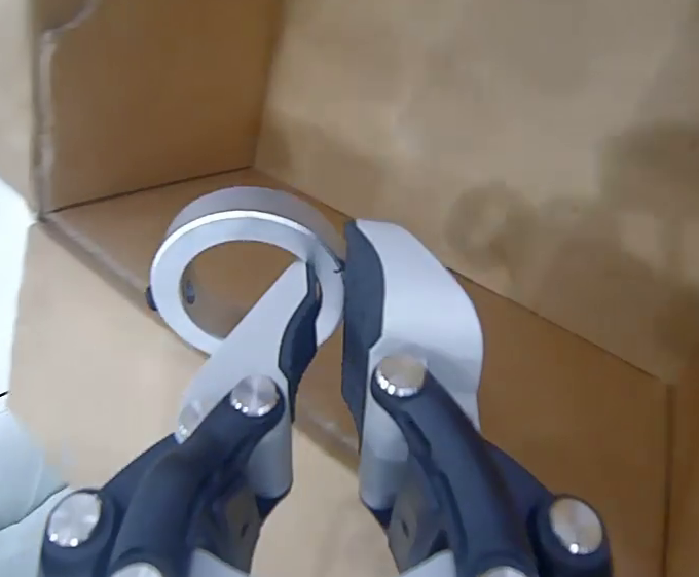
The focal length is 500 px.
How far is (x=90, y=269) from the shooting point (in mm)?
220

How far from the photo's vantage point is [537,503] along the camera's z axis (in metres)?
0.072

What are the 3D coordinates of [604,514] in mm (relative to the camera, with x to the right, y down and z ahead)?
(89, 80, 172)

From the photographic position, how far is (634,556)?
0.159 metres

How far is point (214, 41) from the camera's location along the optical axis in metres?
0.264

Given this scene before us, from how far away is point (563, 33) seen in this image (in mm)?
219

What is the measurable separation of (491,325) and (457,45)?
0.147 m

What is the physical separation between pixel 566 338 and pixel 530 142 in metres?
0.105

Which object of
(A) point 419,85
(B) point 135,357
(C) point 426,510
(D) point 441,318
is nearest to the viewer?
(C) point 426,510

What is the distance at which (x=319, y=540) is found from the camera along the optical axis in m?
0.177

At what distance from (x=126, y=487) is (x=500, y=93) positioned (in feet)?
0.786

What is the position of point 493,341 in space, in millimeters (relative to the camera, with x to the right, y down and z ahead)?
(70, 27, 246)

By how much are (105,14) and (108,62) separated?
2.1 cm

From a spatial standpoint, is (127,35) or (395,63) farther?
(395,63)

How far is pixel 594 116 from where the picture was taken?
0.736 ft

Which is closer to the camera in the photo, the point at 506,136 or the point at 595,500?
the point at 595,500

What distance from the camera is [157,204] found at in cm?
26.8

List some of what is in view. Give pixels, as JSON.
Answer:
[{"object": "silver ring", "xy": [230, 228]}]
